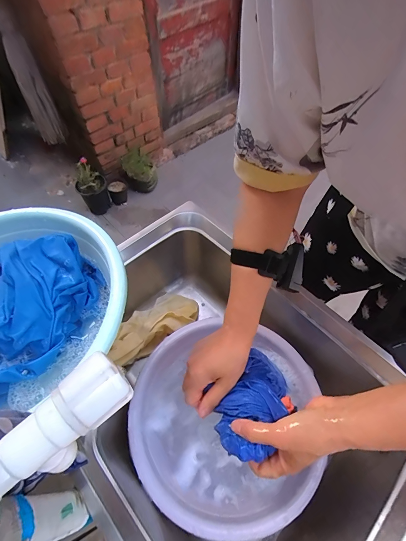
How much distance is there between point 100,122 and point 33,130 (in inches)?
50.65

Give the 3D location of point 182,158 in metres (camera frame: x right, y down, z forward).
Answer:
(-0.136, -0.759, 1.875)

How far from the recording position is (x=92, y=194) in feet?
4.810

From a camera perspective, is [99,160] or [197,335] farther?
[99,160]

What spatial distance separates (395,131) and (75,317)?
16.84 inches

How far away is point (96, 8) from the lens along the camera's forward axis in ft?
3.669

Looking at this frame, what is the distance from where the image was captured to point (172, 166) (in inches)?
72.51

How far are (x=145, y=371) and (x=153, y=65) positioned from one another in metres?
1.581

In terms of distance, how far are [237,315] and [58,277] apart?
26.4cm

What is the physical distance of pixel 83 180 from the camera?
57.30 inches

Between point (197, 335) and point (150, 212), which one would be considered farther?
point (150, 212)

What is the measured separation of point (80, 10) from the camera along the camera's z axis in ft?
3.671

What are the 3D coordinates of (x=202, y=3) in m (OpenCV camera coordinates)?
(-0.003, -1.491, 1.547)

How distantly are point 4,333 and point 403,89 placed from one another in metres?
0.476

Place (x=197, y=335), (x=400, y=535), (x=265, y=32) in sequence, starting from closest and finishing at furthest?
1. (x=265, y=32)
2. (x=400, y=535)
3. (x=197, y=335)

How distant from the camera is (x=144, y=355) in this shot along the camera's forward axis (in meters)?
0.608

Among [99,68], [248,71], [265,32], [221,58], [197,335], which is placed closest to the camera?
[265,32]

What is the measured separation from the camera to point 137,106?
1481 millimetres

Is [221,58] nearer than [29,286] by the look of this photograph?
No

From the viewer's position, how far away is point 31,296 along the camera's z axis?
14.76 inches

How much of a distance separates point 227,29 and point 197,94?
0.416 metres

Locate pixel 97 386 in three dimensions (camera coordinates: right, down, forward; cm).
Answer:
(-5.7, 6.3, 15.1)

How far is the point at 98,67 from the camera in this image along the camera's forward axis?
125.5 cm
